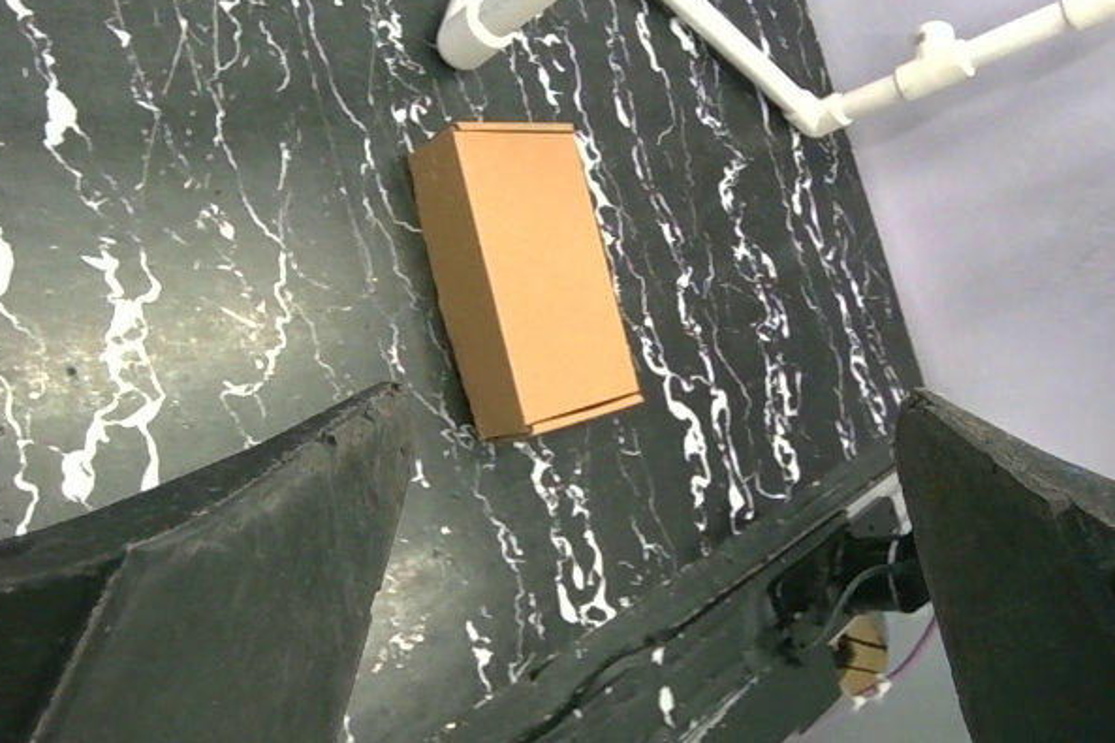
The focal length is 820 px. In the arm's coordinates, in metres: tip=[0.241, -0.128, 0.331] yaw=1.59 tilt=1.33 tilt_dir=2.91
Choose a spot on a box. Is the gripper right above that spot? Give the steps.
Box: at (527, 294)
Where the gripper would land: (154, 512)
Error right in the image ≈ 0.155 m
Error up in the image ≈ 0.130 m
Image right, in the arm's axes = (cos(yaw), sin(yaw)) = (cos(1.59), sin(1.59)) = (-0.019, 1.000)
Image up, in the arm's axes = (-sin(yaw), cos(yaw)) = (-1.000, -0.019)
Move = error right · image right + error up · image up = 0.155 · (-0.019, 1.000) + 0.130 · (-1.000, -0.019) = (-0.133, 0.153) m
Goal = tip + move = (0.241, -0.128) + (-0.133, 0.153) = (0.108, 0.025) m
Distance to move = √((-0.133)² + 0.153²) = 0.203 m
Lined up (within 0.02 m)? 0.203 ≥ 0.02, so no
